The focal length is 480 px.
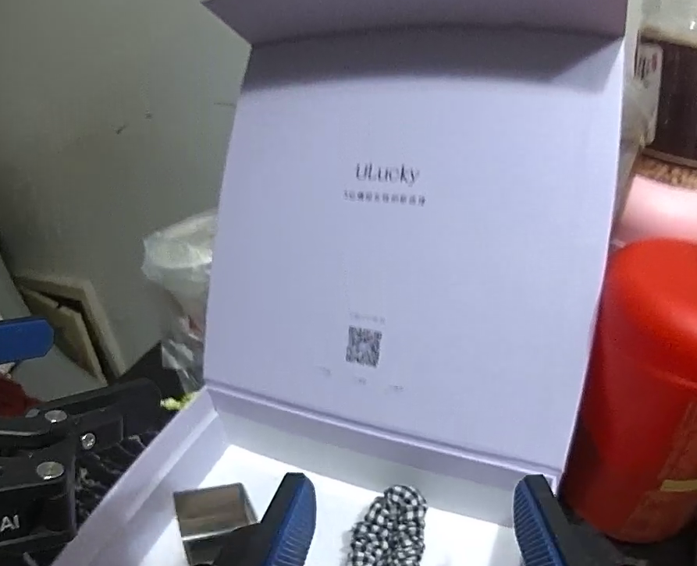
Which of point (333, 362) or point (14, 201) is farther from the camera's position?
point (14, 201)

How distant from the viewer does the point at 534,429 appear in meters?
0.209

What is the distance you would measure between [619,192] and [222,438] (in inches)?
11.26

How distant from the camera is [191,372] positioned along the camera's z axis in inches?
13.57

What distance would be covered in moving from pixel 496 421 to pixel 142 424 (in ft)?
0.523

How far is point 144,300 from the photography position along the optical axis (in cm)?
75.3

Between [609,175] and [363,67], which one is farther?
[363,67]

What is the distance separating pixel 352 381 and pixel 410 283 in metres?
0.061

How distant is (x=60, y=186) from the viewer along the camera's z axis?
734mm

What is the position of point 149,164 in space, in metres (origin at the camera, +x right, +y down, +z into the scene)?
(-0.269, -0.165, 0.599)

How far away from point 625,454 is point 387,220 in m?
0.165

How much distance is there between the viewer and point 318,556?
0.238 m

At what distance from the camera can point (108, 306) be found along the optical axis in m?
0.834

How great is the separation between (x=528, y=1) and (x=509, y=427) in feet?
0.686

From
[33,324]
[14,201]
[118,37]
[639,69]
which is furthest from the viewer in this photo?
[14,201]

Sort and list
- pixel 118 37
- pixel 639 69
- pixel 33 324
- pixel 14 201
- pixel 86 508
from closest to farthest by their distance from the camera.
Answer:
pixel 33 324 < pixel 639 69 < pixel 86 508 < pixel 118 37 < pixel 14 201

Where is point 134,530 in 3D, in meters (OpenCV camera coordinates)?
(-0.133, 0.139, 0.239)

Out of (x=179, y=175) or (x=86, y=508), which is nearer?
(x=86, y=508)

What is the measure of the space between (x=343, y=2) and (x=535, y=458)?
25.6 cm

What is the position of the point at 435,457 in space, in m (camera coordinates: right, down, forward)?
(0.044, 0.089, 0.233)

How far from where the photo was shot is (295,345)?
0.876 feet

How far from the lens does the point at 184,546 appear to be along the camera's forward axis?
223 mm

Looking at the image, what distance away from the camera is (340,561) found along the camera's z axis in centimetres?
23.4
